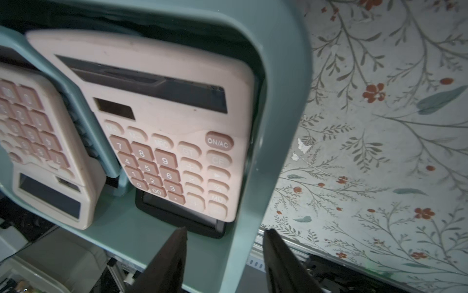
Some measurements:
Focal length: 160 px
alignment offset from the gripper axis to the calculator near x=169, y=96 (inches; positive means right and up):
(-1.2, 2.7)
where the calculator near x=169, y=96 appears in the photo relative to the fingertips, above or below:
above
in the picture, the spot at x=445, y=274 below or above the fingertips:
below
